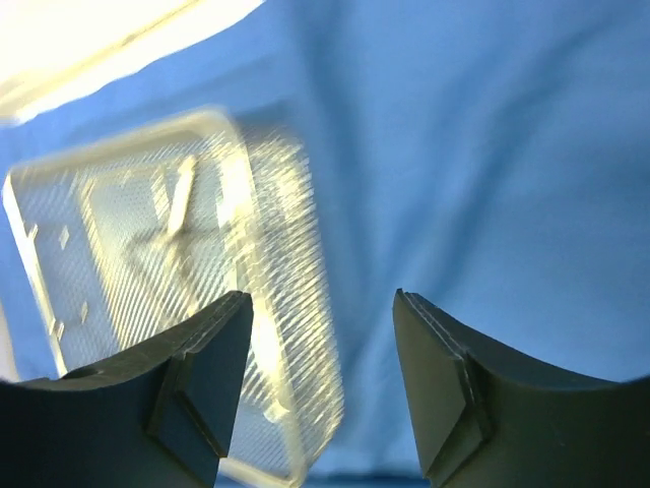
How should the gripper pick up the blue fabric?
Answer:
Pinch a fold of it gently and lift slowly so it doesn't snag or slip.
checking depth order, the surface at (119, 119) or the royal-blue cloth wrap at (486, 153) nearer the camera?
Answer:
royal-blue cloth wrap at (486, 153)
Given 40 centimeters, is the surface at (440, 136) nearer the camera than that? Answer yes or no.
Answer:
Yes.
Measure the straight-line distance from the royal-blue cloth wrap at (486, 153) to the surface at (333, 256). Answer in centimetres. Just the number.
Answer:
12.0
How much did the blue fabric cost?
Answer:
The photo doesn't show what the blue fabric cost, so I can't tell.
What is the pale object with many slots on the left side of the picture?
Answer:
A white plastic basket
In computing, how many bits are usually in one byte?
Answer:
Eight bits
